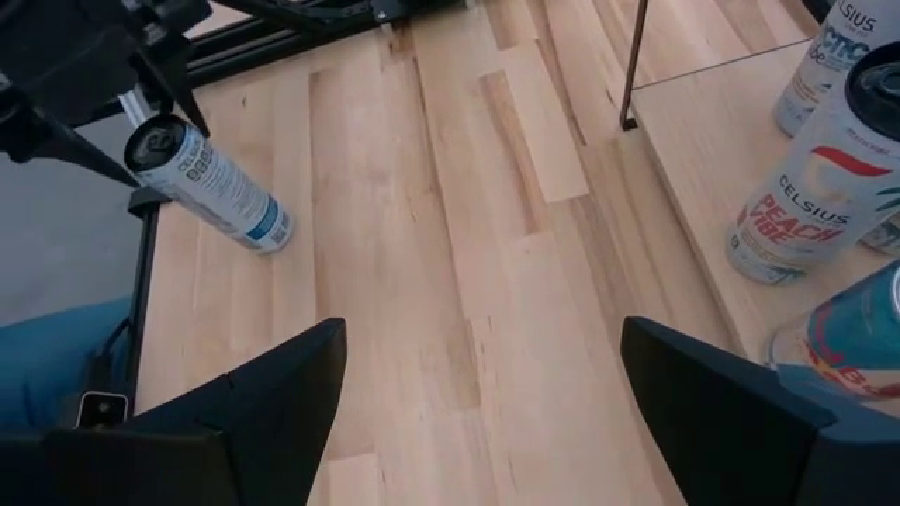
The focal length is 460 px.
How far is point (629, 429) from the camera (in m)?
0.336
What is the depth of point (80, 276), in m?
1.585
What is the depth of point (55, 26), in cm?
23.3
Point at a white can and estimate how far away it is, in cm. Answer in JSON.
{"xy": [826, 197], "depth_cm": 21.6}
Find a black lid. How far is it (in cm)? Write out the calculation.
Position in the image: (158, 138)
Edges: (130, 168), (179, 119)
Span in pixels = √((179 − 130)² + (168 − 119)²) = 69 px
Real span ≈ 5.1 cm
Distance from the camera = focal length × real span ÷ span in pixels = 460 × 5.1 ÷ 69 = 34.0 cm
